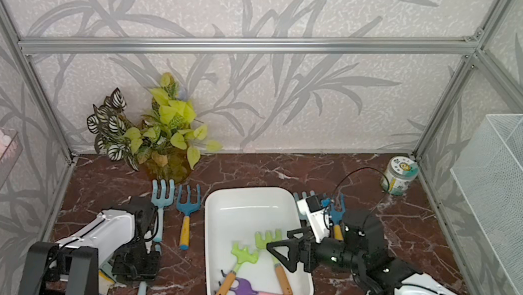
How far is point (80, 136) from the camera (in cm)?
121.9
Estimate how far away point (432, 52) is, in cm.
100.8
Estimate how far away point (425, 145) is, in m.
1.213
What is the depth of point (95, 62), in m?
1.016
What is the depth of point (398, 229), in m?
1.044
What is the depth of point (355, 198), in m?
1.115
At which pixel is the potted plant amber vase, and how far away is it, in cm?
(165, 146), 100.8 cm
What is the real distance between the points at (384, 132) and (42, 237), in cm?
111.9
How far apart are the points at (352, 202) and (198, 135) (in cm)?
49.8
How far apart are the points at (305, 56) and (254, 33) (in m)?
0.158
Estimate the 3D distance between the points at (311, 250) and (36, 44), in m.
0.846
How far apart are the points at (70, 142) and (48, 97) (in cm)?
18.2
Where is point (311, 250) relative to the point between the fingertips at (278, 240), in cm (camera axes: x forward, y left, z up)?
-9.8, -5.0, -0.2
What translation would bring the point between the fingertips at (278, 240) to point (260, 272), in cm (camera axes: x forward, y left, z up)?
15.2, 2.5, -10.5
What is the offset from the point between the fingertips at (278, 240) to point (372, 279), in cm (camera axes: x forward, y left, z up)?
-18.1, -13.6, -3.7
